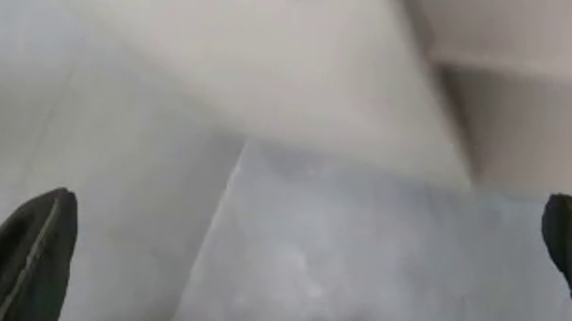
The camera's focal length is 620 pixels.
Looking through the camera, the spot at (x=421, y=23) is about 18.8 in away.
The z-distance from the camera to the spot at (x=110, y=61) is 30.0 in.
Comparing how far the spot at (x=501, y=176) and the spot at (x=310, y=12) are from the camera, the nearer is the spot at (x=310, y=12).
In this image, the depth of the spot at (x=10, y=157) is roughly 27.6 in.
